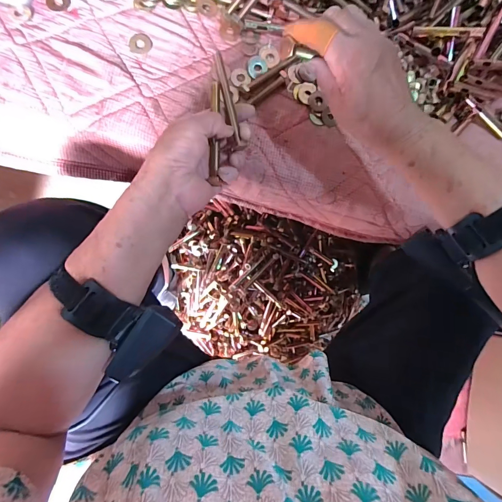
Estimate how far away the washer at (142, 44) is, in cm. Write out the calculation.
Edges: (128, 43), (152, 43)
Real size ≈ 2.8 cm
Apparent size = 152 − 128 = 24 px
Focal length ≈ 310 px
Depth = focal length × real size ÷ apparent size = 310 × 2.8 ÷ 24 = 36.2 cm
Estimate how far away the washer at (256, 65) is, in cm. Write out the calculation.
Edges: (247, 71), (265, 61)
Real size ≈ 2.6 cm
Apparent size = √((265 − 247)² + (71 − 61)²) = 21 px
Depth = focal length × real size ÷ apparent size = 310 × 2.6 ÷ 21 = 38.4 cm
